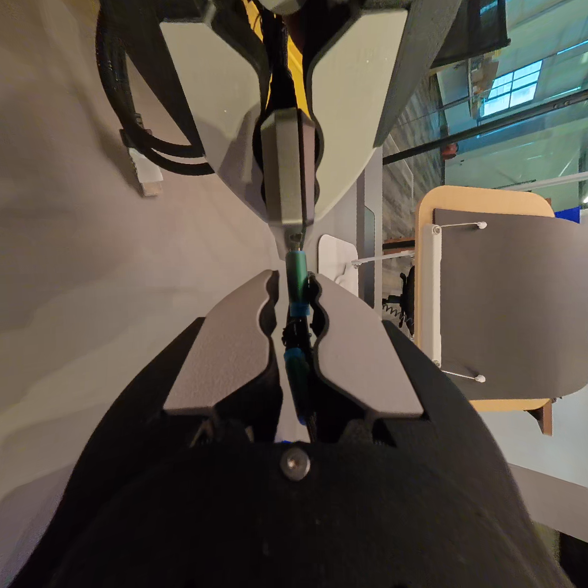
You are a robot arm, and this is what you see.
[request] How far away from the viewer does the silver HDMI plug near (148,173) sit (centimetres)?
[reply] 20.8
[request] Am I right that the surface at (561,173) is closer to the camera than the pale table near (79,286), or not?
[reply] No.
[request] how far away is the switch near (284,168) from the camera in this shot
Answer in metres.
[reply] 0.085
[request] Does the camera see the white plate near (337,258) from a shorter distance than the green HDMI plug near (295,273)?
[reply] No.
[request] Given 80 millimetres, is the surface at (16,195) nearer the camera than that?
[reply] No.
